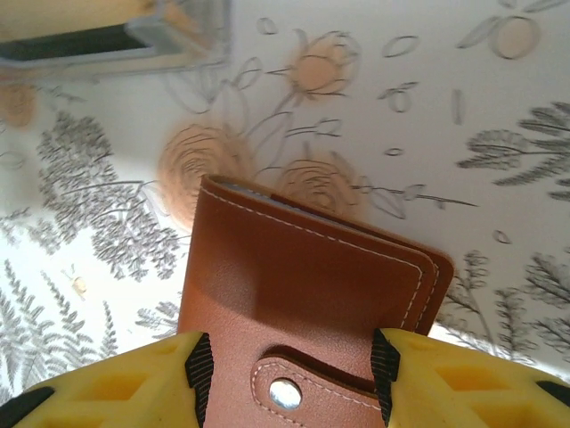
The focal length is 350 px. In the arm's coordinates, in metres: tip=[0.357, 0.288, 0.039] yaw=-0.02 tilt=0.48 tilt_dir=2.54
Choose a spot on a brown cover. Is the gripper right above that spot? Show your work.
Brown cover: at (291, 284)
Where the gripper would land: (300, 335)
Offset right in the image: about -0.002 m
Offset up in the image: about 0.015 m
Image right, in the arm's axes = (cos(yaw), sin(yaw)) = (cos(-0.02), sin(-0.02)) = (1.000, -0.020)
Image up, in the arm's axes = (-sin(yaw), cos(yaw)) = (0.020, 1.000)
Move = offset right * image right + offset up * image up = -0.002 * (1.000, -0.020) + 0.015 * (0.020, 1.000) = (-0.002, 0.015) m
Target = tip + move = (0.357, 0.288) + (-0.002, 0.015) = (0.355, 0.303) m
Distance to move = sqrt((-0.002)^2 + 0.015^2) = 0.015 m
Lined up (within 0.02 m)? 0.015 < 0.02, so yes
